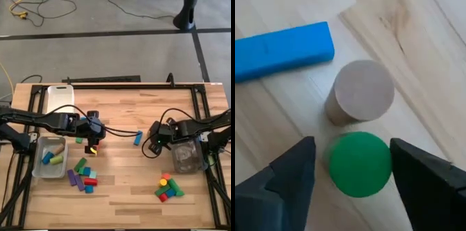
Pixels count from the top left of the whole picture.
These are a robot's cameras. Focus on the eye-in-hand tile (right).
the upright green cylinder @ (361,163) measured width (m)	0.029
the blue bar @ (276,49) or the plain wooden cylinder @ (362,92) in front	plain wooden cylinder
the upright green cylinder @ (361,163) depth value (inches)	4.1
